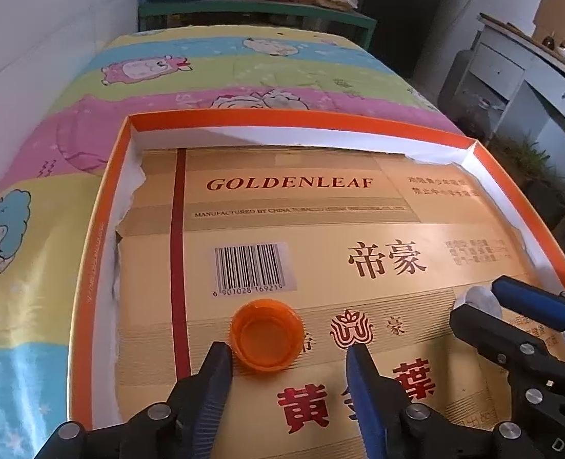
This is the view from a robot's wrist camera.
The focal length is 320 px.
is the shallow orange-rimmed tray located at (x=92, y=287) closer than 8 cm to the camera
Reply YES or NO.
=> NO.
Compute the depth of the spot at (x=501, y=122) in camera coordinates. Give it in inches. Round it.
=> 44 in.
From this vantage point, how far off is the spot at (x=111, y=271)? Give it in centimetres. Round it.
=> 13 cm.
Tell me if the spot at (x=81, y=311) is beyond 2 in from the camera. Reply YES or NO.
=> YES.
